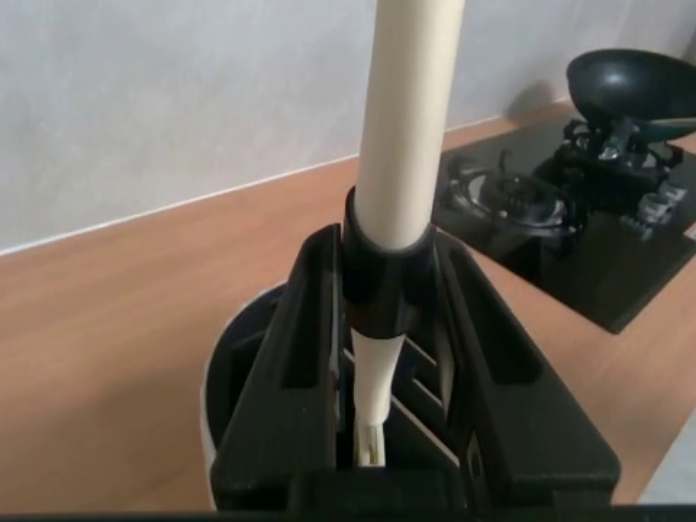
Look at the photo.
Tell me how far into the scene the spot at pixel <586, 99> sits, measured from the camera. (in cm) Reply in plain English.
Seen from the camera, the spot at pixel <586, 99> lies at a depth of 88.8cm.

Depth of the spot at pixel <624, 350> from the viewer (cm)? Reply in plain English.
Along the camera's viewing axis, the spot at pixel <624, 350> is 50.8cm out.

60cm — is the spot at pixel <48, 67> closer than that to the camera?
Yes

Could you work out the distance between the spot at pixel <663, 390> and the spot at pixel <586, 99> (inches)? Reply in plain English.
The segment joining the spot at pixel <663, 390> and the spot at pixel <586, 99> has a length of 24.5in.

